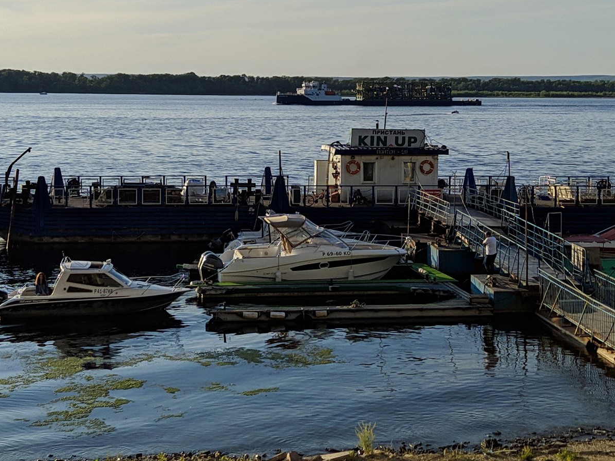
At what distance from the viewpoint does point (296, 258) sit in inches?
1334

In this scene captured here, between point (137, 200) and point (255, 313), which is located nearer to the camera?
point (255, 313)

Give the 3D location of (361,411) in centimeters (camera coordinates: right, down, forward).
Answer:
(126, 423, 2148)

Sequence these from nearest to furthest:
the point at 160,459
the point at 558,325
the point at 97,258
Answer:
the point at 160,459 < the point at 558,325 < the point at 97,258

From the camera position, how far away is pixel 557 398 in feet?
74.7

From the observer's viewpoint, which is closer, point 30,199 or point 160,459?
point 160,459

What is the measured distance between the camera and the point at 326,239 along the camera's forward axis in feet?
114

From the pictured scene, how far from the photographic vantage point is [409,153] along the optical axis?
149 feet

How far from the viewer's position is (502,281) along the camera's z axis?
3170 cm

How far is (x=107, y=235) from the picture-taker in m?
43.0

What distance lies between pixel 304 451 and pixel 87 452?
447cm

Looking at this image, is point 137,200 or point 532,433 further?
point 137,200

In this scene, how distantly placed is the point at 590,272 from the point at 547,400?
8.87m

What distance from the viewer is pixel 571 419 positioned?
21079mm

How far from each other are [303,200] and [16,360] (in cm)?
2174

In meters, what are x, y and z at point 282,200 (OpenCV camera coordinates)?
(-1.19, -1.44, 42.49)

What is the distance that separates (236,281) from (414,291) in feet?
21.5

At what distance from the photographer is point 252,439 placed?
772 inches

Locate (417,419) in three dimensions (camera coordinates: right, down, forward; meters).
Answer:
(2.50, 4.30, 20.97)

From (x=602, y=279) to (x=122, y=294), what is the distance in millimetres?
16059

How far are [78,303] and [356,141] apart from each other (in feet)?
64.4

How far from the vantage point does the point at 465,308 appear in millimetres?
30621

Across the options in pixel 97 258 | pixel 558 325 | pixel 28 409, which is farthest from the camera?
pixel 97 258
